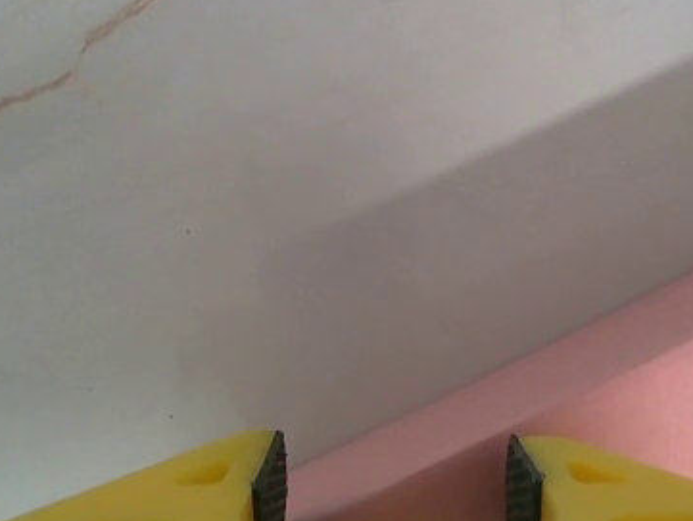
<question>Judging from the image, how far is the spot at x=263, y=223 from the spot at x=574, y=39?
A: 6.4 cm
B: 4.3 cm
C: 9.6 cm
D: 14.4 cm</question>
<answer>A</answer>
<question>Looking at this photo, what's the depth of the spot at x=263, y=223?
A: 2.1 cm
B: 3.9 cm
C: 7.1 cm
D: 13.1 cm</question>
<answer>D</answer>
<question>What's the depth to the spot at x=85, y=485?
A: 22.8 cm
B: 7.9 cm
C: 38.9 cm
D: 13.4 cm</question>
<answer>D</answer>
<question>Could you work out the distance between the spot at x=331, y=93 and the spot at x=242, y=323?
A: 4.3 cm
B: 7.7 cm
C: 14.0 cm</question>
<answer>A</answer>
